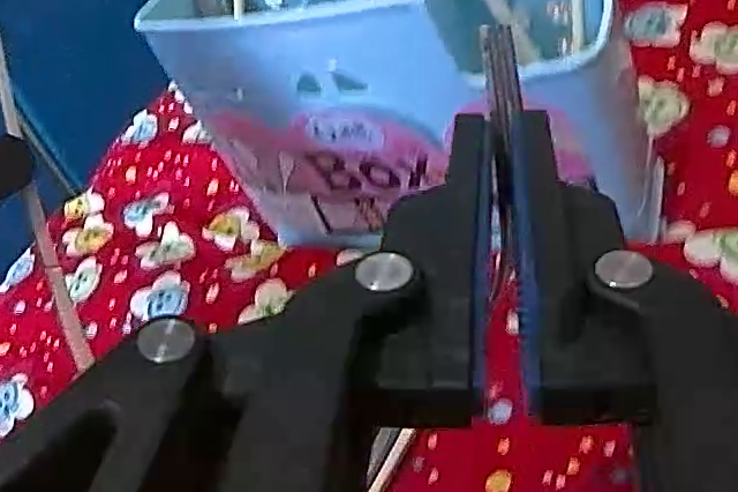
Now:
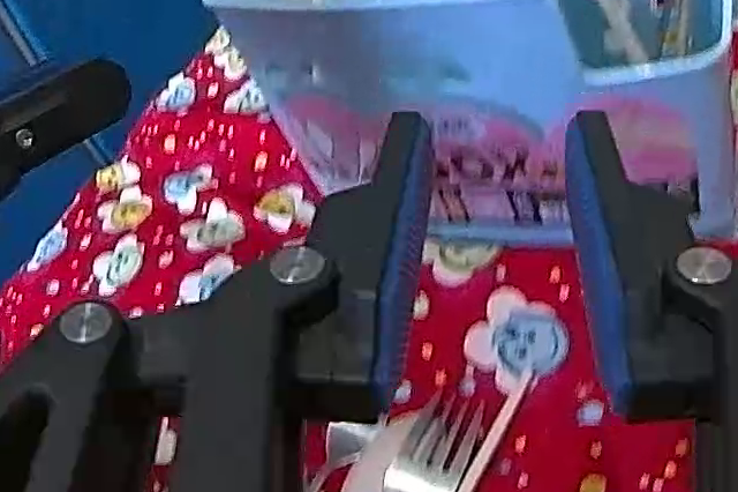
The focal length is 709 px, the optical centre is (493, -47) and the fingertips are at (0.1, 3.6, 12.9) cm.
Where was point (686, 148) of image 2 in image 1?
[577, 150]
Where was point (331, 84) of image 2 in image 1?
[249, 102]
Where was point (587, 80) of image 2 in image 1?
[466, 84]
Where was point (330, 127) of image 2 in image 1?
[252, 143]
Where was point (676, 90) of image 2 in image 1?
[554, 91]
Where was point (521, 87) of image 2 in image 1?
[414, 95]
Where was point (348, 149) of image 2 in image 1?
[271, 163]
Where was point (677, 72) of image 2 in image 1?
[555, 70]
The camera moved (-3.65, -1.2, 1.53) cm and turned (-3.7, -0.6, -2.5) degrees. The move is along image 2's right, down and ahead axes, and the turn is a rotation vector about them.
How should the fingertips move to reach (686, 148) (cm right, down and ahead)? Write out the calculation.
In image 1: (577, 150)
Lens distortion: too large to triangulate
Depth ≈ 22.8 cm
Right of the camera ≈ 6.5 cm
Down from the camera ≈ 6.6 cm
Offset = (right, down, depth) - fingertips = (6.5, 6.6, 22.8) - (0.1, 3.6, 12.9) = (6.4, 3.0, 9.9) cm
Between the fingers? no
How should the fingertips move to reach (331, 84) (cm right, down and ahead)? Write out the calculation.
In image 1: (249, 102)
Lens distortion: too large to triangulate
Depth ≈ 25.1 cm
Right of the camera ≈ -5.9 cm
Down from the camera ≈ 4.8 cm
Offset = (right, down, depth) - fingertips = (-5.9, 4.8, 25.1) - (0.1, 3.6, 12.9) = (-6.0, 1.2, 12.2) cm
Between the fingers? no
